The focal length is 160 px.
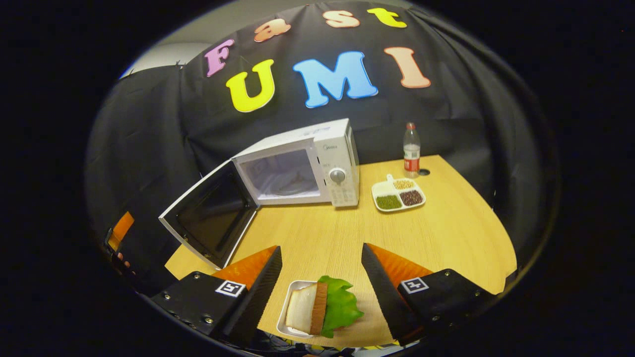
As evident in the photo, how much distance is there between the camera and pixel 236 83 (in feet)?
2.065

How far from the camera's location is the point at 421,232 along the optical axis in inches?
12.18

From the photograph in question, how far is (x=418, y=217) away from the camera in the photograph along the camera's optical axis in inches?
14.05

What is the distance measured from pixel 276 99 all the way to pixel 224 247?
73.6cm

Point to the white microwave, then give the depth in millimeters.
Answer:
[323, 158], 404 millimeters

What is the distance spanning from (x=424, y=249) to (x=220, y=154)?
1.101 meters

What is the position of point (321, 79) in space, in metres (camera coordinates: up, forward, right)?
(0.535, 0.592, 0.010)

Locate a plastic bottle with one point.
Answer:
(411, 151)

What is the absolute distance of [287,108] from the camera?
68.4 cm

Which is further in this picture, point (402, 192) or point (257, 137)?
point (257, 137)

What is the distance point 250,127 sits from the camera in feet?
2.466

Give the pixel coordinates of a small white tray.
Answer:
(283, 324)

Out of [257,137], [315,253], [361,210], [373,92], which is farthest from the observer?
[257,137]

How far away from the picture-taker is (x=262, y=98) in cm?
66.7

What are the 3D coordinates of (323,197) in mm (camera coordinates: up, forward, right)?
(-55, 494, 13)

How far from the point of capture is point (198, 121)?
75.7 cm

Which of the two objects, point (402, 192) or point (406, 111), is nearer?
point (402, 192)

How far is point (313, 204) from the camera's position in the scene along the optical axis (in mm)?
534

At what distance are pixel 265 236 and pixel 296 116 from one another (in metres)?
0.606

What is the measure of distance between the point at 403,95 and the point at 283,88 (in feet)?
1.867
